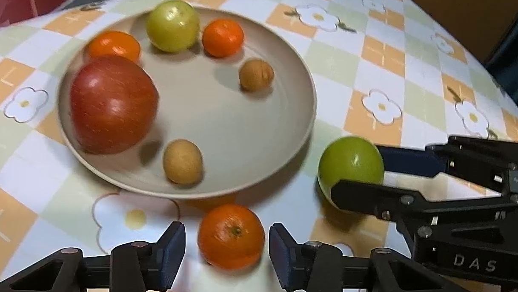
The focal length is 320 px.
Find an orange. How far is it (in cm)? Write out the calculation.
Location: (230, 232)
Opposite edges: (231, 204), (231, 269)
Size in pixels = 269 − 204 = 65 px
Physical size ≈ 3.7 cm
Depth = focal length × physical size ÷ size in pixels = 320 × 3.7 ÷ 65 = 18.2 cm
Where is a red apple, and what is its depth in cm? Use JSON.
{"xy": [114, 98], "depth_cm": 17.5}
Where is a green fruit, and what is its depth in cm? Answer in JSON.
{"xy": [173, 21], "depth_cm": 24.9}
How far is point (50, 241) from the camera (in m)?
0.180
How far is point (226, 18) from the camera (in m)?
0.269
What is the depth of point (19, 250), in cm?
17.3
